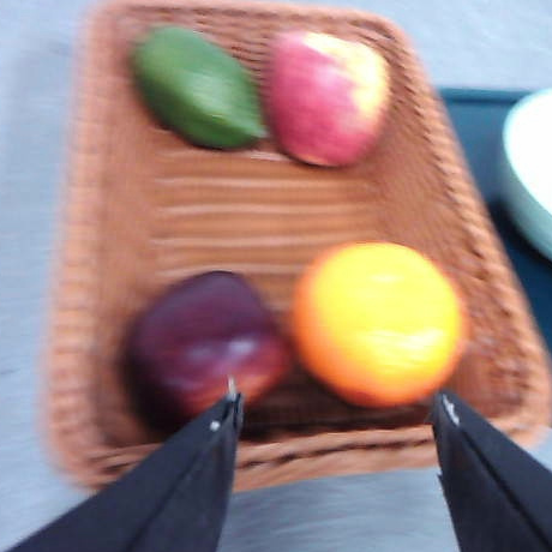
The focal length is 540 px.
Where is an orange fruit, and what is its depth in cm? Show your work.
Pixel: (379, 319)
Endpoints: (293, 324), (465, 324)
Span in pixels = 465 - 293 = 172 px
Physical span ≈ 7.5 cm
Depth = focal length × physical span / span in pixels = 540 × 7.5 / 172 = 23.5 cm
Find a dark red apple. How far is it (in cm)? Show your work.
Pixel: (209, 333)
Endpoints: (132, 384), (271, 315)
Span in pixels = √((271 - 132)² + (384 - 315)²) = 155 px
Physical span ≈ 5.9 cm
Depth = focal length × physical span / span in pixels = 540 × 5.9 / 155 = 20.6 cm
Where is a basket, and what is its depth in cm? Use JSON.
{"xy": [163, 209], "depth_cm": 30.8}
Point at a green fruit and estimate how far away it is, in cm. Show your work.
Pixel: (196, 87)
Endpoints: (166, 125), (233, 58)
Span in pixels = √((233 - 166)² + (125 - 58)²) = 95 px
Physical span ≈ 5.6 cm
Depth = focal length × physical span / span in pixels = 540 × 5.6 / 95 = 31.8 cm
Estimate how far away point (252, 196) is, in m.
0.33
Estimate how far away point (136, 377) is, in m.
0.21
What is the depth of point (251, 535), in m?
0.23
